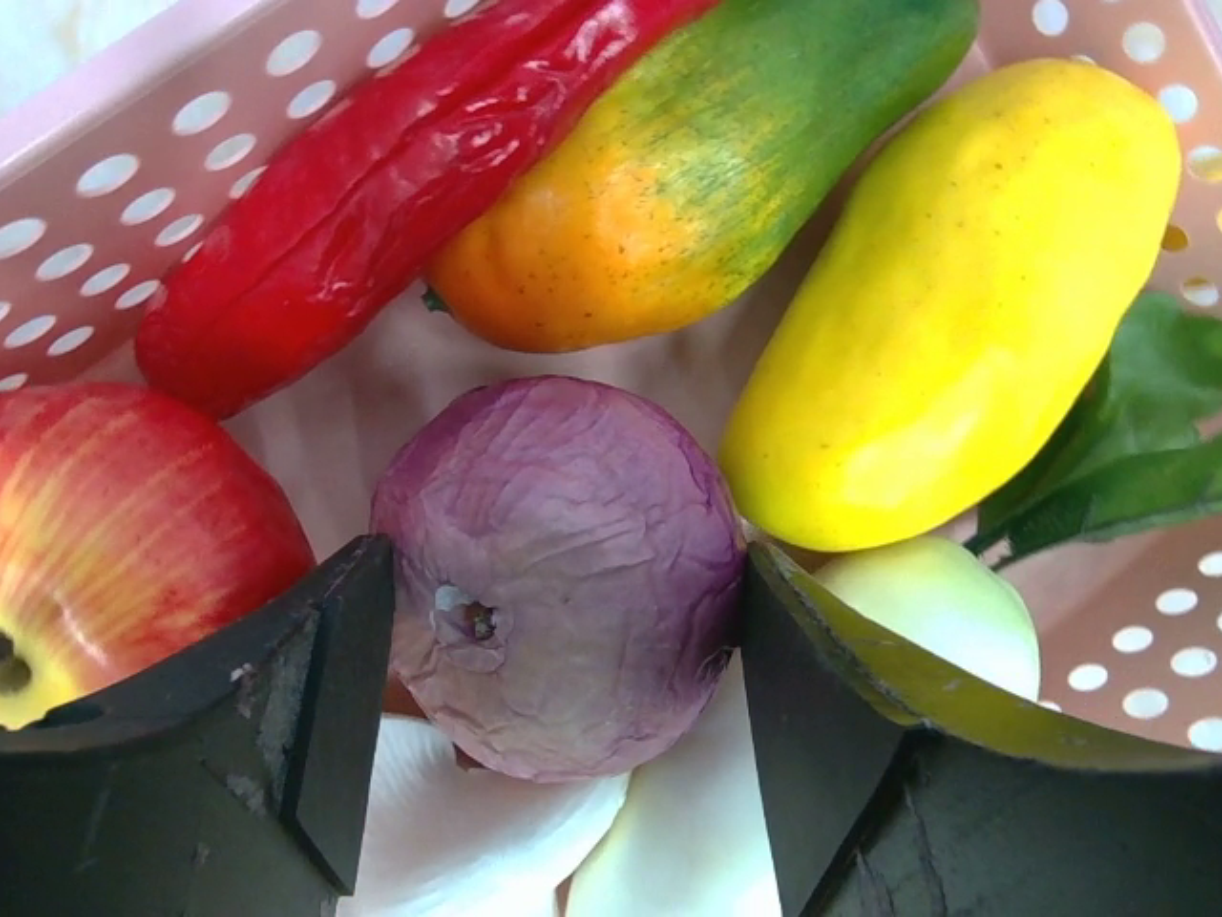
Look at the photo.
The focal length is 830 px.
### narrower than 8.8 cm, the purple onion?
Yes.

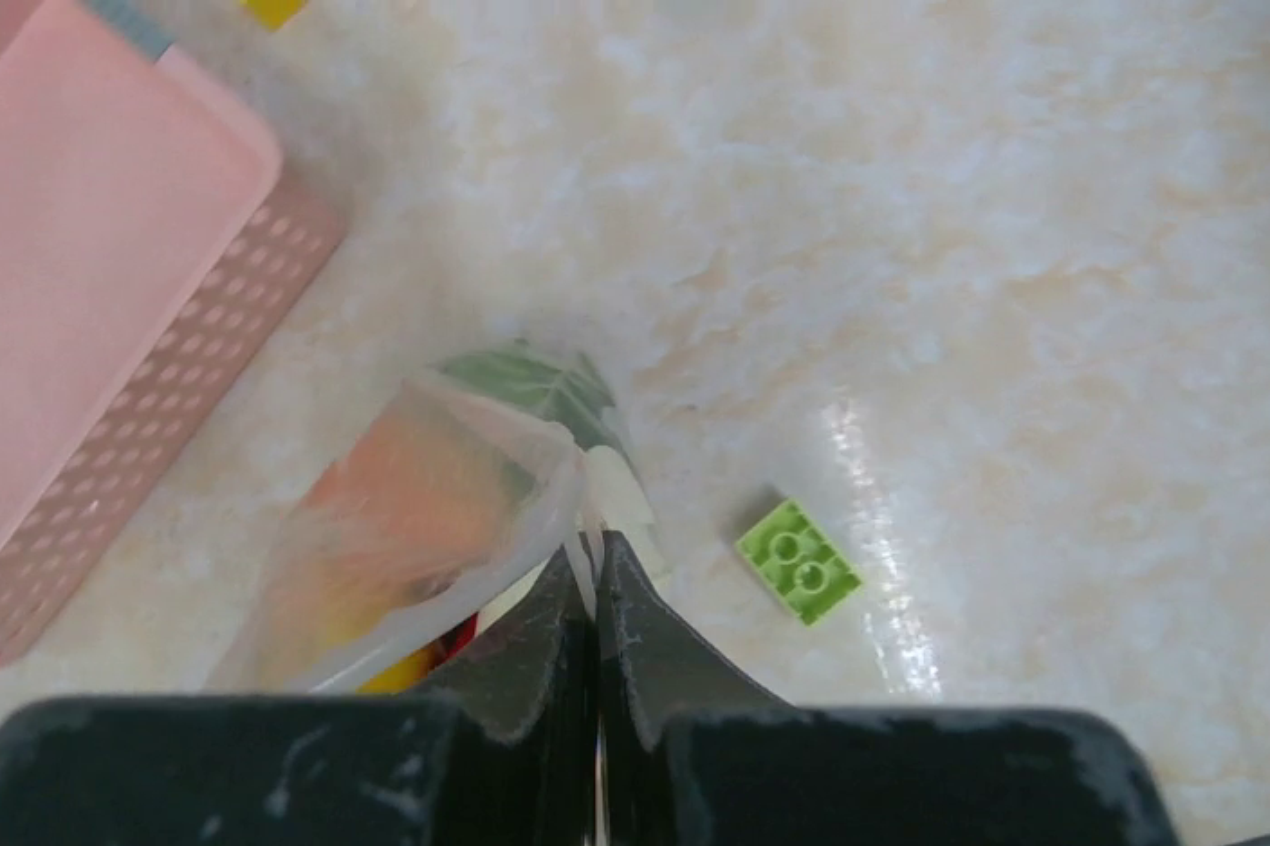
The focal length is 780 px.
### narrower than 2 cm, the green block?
No.

